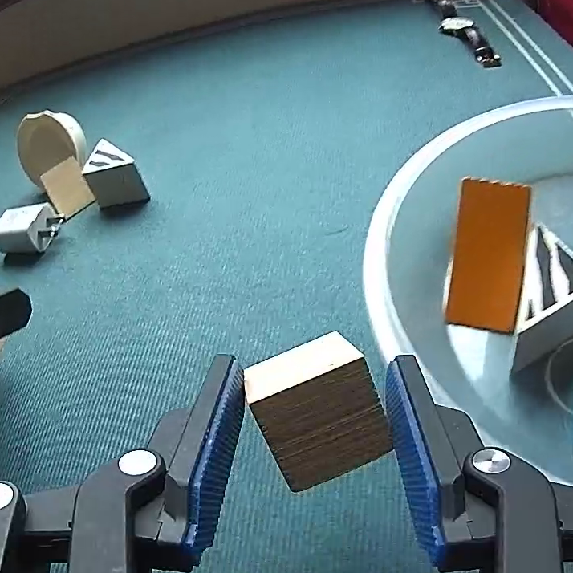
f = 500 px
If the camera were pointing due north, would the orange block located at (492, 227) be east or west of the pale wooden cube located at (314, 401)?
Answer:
east
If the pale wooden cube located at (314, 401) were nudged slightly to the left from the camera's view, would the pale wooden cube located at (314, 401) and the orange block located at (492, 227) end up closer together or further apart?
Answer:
further apart
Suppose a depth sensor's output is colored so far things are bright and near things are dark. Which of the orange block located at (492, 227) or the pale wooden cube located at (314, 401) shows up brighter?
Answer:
the orange block
